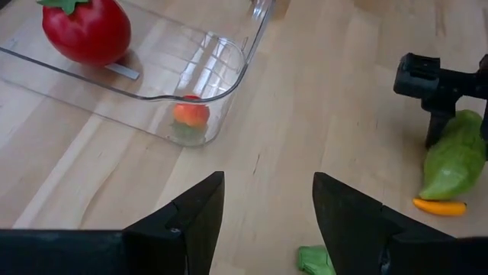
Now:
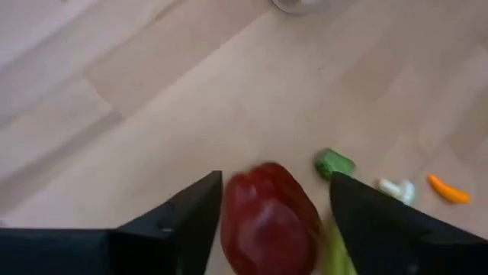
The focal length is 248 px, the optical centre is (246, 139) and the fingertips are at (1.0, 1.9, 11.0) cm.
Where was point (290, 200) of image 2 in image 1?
out of view
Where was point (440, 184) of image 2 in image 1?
[424, 205]
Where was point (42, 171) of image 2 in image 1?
out of view
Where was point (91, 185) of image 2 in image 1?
out of view
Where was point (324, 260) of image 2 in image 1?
out of view
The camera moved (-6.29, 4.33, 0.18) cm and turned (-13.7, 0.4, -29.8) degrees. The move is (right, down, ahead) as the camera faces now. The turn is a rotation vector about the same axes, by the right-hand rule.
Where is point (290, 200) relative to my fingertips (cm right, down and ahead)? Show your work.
Match in image 1: out of view, so can't triangulate
Depth ≈ 16.6 cm
Right of the camera = (x − centre x) × depth / focal length = (290 − 246) × 16.6 / 248 = 2.9 cm
Down from the camera = (y − centre y) × depth / focal length = (200 − 139) × 16.6 / 248 = 4.1 cm
Offset = (right, down, depth) − fingertips = (2.9, 4.1, 16.6) − (1.0, 1.9, 11.0) = (1.9, 2.2, 5.6) cm
Between the fingers? no
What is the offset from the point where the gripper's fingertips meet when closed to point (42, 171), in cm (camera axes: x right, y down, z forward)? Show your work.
Match in image 1: out of view, so can't triangulate
Depth ≈ 17.6 cm
Right of the camera ≈ -14.7 cm
Down from the camera ≈ 2.3 cm
Offset = (right, down, depth) − fingertips = (-14.7, 2.3, 17.6) − (1.0, 1.9, 11.0) = (-15.7, 0.4, 6.6) cm
Between the fingers? no
